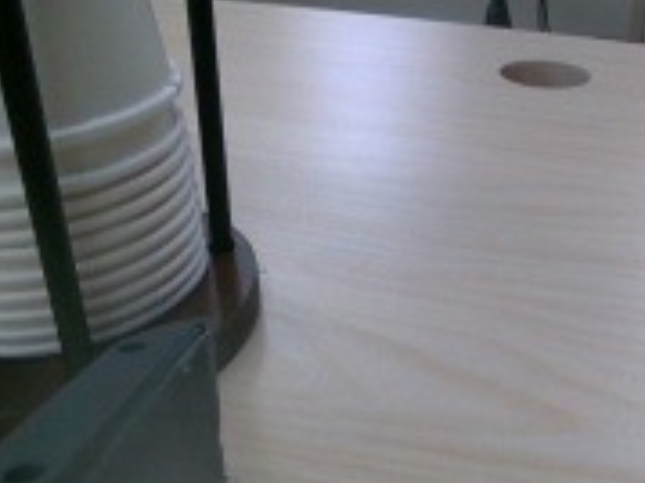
> Find the table. Give the pixel, then the depth in centimetres.
(632, 243), 25.6 centimetres
> Could you check if pixel (257, 19) is closer to the camera than 20 centimetres? True or false?
False
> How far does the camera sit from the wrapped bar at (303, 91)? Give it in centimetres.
Not in frame
